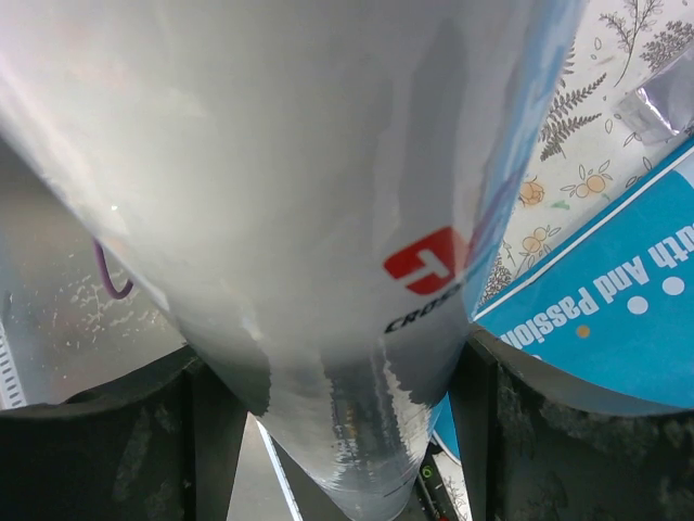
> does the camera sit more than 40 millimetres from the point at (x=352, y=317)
Yes
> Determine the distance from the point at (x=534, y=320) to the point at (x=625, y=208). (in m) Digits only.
0.10
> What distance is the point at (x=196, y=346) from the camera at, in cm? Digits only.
9
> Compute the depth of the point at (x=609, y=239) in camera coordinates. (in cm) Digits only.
29
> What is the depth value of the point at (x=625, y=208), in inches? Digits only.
11
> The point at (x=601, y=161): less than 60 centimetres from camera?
Yes
